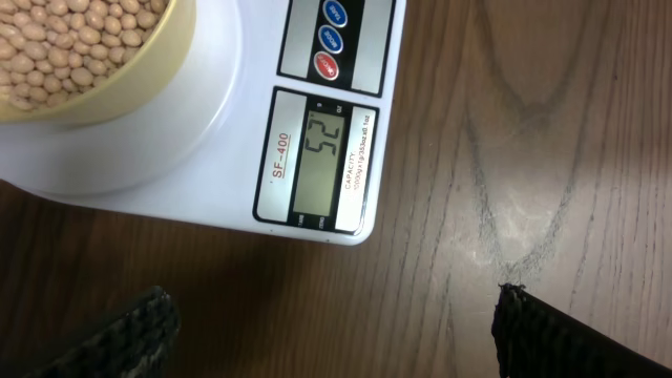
Q1. Determine the axial distance between the fingertips and the display seen at 320,153.
Options: 29 centimetres | 17 centimetres | 52 centimetres | 9 centimetres
A1. 9 centimetres

Q2. For alignment with the bowl seen at 131,87, is a left correction of the hand required?
Options: Yes | No
A2. Yes

Q3. Which direction, left or right, aligns the end effector with the scale seen at 248,153?
Options: left | right
A3. left

Q4. Give the two-axis move, ignoring depth, that centers the gripper on the display seen at 320,153. Round it.
A4. Left 1 centimetre, up 1 centimetre.

